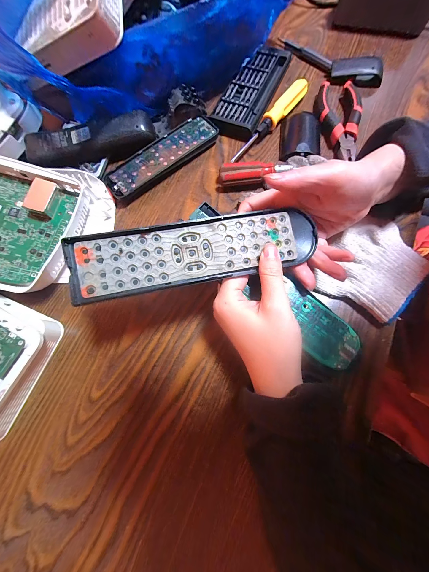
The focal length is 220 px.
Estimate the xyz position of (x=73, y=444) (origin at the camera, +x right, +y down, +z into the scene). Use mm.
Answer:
(-129, 145, 200)

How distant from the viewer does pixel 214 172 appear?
0.919ft

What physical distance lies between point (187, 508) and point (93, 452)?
9.5 cm

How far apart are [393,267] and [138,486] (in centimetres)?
31.1

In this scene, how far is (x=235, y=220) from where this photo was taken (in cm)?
17.7

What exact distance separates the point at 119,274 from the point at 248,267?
99 mm

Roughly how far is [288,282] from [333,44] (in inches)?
15.73

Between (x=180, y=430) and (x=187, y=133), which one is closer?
(x=180, y=430)

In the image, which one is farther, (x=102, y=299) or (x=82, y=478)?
(x=82, y=478)

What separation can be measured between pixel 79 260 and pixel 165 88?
270mm

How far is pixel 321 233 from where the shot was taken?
21.2cm

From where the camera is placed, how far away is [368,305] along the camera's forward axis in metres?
0.212

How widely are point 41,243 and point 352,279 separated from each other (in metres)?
0.331

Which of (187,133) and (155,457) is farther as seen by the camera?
(187,133)

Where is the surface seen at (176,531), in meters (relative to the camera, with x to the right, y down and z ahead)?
(-0.031, 0.198, 0.177)

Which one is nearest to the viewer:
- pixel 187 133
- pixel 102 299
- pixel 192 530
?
pixel 102 299

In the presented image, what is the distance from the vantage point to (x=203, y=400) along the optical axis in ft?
0.678

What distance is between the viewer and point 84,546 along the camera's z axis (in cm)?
17.7

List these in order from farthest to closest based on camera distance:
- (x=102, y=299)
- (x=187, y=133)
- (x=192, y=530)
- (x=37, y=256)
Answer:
(x=187, y=133), (x=37, y=256), (x=192, y=530), (x=102, y=299)

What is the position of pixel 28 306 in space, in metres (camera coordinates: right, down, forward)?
(-0.203, 0.023, 0.239)

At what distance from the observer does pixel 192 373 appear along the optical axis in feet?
0.702

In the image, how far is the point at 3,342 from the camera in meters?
0.194

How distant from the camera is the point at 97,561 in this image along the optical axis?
17.3cm
